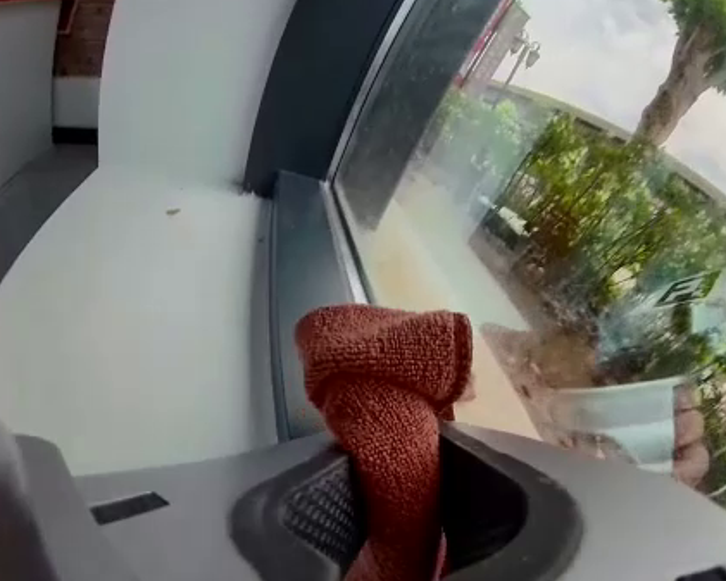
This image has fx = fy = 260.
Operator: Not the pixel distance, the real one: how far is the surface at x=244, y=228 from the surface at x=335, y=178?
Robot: around 15.6 centimetres
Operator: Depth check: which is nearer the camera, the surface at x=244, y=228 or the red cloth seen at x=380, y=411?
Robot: the red cloth seen at x=380, y=411
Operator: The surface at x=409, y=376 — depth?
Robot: around 8.3 centimetres
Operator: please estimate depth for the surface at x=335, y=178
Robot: around 39.1 centimetres
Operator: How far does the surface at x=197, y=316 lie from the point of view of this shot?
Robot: around 22.9 centimetres
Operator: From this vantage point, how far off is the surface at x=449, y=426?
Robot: around 8.8 centimetres
